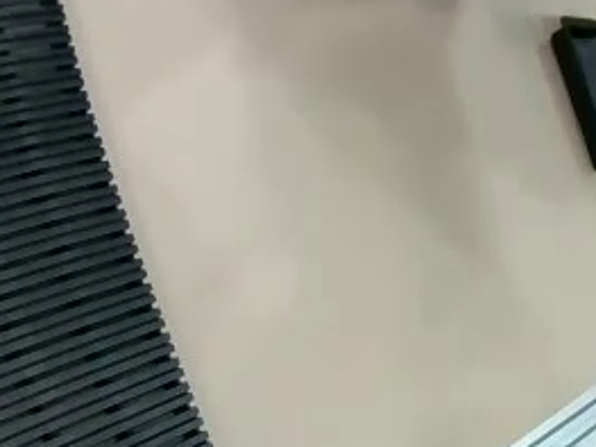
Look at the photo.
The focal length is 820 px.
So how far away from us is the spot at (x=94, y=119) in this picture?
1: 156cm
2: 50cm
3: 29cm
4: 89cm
2

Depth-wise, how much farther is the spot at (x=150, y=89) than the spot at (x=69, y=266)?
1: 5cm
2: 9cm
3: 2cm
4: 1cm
2

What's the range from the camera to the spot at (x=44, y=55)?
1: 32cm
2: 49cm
2

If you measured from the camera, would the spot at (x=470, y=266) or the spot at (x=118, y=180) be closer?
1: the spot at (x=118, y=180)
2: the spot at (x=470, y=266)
1

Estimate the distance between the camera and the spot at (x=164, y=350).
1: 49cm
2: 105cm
1

